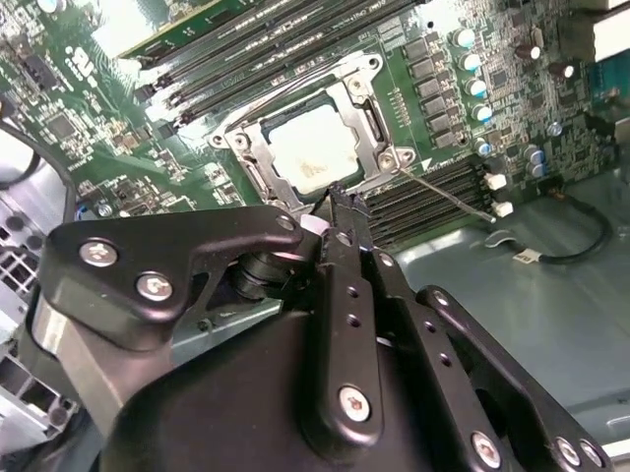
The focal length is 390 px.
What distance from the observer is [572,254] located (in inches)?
7.99

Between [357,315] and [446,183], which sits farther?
[446,183]

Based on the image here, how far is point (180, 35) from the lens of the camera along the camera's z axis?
17.4 centimetres

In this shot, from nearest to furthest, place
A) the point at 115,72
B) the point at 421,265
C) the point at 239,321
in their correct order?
the point at 115,72
the point at 421,265
the point at 239,321

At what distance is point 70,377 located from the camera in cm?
6.9

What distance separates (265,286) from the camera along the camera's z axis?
0.109 meters

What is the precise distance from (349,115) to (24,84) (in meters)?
0.172

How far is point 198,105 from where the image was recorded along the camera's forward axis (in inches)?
8.20

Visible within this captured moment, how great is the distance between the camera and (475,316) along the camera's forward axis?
0.668 feet

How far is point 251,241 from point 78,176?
0.606 feet

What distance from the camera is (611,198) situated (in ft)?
0.691

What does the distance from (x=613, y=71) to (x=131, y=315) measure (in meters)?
0.245

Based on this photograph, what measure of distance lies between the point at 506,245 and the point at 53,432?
296 millimetres

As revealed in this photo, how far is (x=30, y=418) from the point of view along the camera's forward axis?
224 mm

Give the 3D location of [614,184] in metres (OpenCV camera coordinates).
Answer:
(0.173, -0.029, 0.222)

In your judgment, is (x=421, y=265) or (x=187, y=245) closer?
(x=187, y=245)

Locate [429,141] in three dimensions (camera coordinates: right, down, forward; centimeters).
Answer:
(6.7, -5.3, 22.3)

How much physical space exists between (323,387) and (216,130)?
0.602ft

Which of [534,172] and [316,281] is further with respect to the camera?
[534,172]

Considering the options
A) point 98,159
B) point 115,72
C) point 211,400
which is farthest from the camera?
point 98,159

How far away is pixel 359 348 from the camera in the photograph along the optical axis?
7.5 centimetres

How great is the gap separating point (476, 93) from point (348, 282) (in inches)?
6.15

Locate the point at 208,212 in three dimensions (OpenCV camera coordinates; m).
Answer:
(-0.026, -0.005, 0.098)
